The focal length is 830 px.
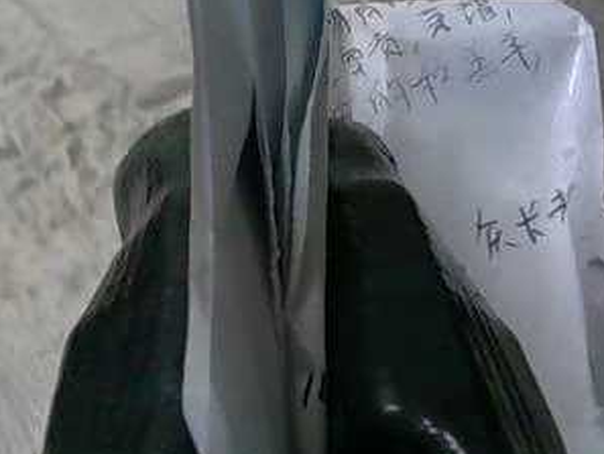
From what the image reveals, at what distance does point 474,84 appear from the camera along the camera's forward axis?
0.13 m

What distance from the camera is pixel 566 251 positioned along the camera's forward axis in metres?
0.13

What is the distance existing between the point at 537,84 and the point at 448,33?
1.6cm

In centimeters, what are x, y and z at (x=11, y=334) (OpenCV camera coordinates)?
(-17.8, 6.7, 50.0)

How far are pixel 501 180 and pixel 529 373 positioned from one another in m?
0.06

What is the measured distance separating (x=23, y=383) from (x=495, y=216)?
0.41 meters

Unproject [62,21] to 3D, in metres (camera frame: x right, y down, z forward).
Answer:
(-0.233, -0.199, 0.766)

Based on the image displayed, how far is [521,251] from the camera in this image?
128mm

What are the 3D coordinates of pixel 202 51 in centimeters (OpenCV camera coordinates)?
(-0.8, -1.4, 6.5)

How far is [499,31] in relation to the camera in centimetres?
13.1

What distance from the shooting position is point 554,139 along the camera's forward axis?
5.12 inches

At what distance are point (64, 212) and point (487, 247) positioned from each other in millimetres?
493

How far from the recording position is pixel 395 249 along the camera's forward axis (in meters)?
0.07

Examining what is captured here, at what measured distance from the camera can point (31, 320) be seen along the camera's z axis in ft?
1.67

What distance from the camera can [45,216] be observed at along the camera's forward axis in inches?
22.63

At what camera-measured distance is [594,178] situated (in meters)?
0.13

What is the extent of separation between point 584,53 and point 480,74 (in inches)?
0.68
